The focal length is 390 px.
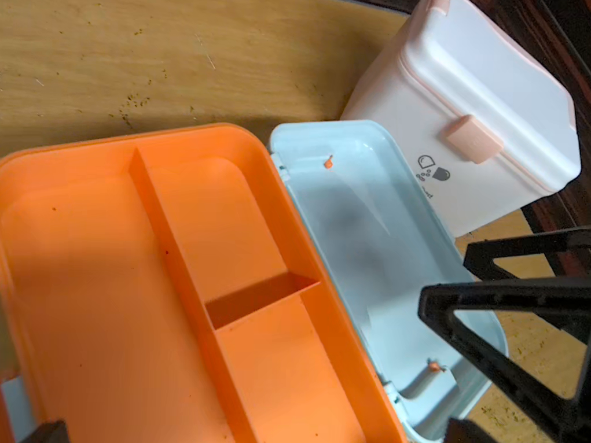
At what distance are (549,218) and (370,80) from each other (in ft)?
1.358

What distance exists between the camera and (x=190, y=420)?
0.182 meters

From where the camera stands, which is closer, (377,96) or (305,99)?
(377,96)

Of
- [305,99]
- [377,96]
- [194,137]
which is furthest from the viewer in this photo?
[305,99]

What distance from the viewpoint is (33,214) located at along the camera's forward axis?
0.176m

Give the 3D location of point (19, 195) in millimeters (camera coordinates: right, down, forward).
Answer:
(-134, -12, 173)

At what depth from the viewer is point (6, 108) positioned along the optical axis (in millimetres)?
298

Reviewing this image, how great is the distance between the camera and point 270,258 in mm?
238

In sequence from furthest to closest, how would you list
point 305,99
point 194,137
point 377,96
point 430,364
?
point 305,99, point 377,96, point 430,364, point 194,137

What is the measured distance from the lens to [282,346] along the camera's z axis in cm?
22.1

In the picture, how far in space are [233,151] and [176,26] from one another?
27.6 cm

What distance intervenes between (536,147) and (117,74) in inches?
16.18

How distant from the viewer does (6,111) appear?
0.297 meters

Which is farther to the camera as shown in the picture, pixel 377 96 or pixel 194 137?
pixel 377 96

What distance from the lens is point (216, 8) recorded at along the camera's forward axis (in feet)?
1.596

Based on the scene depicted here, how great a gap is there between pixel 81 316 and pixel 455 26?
41.4 centimetres

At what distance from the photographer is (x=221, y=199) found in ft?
0.773

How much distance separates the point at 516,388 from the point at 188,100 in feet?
1.191

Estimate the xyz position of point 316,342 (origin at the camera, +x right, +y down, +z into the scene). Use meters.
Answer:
(0.011, 0.067, 0.234)

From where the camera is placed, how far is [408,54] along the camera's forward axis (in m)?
0.380

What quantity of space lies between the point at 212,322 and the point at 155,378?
39 mm

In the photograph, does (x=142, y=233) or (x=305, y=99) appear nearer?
(x=142, y=233)

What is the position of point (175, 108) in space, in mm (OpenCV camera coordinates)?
(-125, -109, 389)
